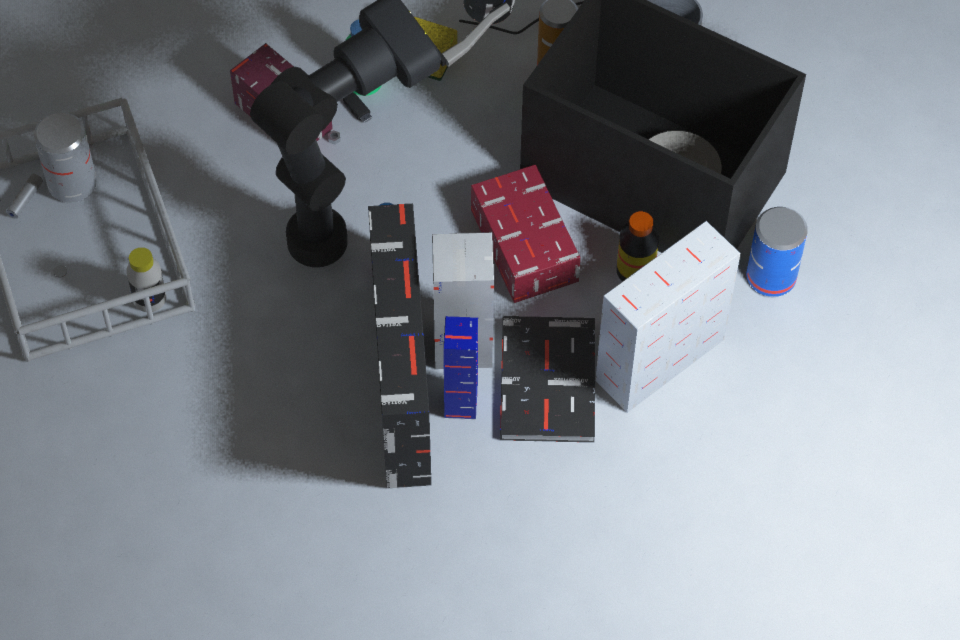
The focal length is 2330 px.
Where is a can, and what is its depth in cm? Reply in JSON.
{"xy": [776, 251], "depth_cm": 294.4}
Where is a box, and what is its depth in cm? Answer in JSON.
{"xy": [460, 367], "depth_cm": 283.4}
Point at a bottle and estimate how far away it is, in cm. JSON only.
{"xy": [636, 245], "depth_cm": 297.5}
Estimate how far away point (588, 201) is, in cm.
307.5
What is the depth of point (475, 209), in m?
3.079
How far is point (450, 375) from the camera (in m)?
2.852
